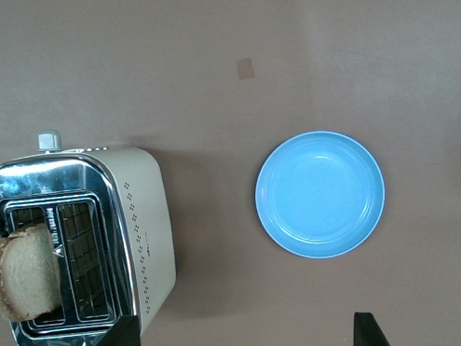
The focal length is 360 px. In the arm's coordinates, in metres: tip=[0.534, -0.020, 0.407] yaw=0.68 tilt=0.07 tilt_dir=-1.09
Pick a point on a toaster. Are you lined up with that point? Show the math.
Toaster: at (100, 200)
Going straight down, the gripper lands at: (269, 183)
Gap right in the picture ≈ -0.183 m
Gap up in the picture ≈ 0.010 m (measured in the arm's xy plane; from this camera angle, the point appears below the landing spot)
Picture right, in the arm's axes = (cos(yaw), sin(yaw)) = (cos(0.68), sin(0.68)) = (0.778, 0.629)
Picture up, in the arm's axes = (-sin(yaw), cos(yaw)) = (-0.629, 0.778)
Move = gap right × picture right + gap up × picture up = -0.183 × (0.778, 0.629) + 0.010 × (-0.629, 0.778) = (-0.149, -0.107) m
Goal = tip + move = (0.534, -0.020) + (-0.149, -0.107) = (0.385, -0.127) m
Length of the move = √((-0.149)² + (-0.107)²) = 0.183 m
Lined up (within 0.02 m)? 0.183 ≥ 0.02, so no
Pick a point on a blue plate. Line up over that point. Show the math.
Blue plate: at (319, 194)
Going straight down, the gripper lands at: (269, 183)
Gap right in the picture ≈ 0.080 m
Gap up in the picture ≈ -0.021 m
Picture right, in the arm's axes = (cos(yaw), sin(yaw)) = (cos(0.68), sin(0.68)) = (0.778, 0.629)
Picture up, in the arm's axes = (-sin(yaw), cos(yaw)) = (-0.629, 0.778)
Move = gap right × picture right + gap up × picture up = 0.080 × (0.778, 0.629) + (-0.021) × (-0.629, 0.778) = (0.075, 0.034) m
Goal = tip + move = (0.534, -0.020) + (0.075, 0.034) = (0.609, 0.014) m
Length of the move = √(0.075² + 0.034²) = 0.082 m
Lined up to begin with (within 0.02 m)? 0.082 ≥ 0.02, so no
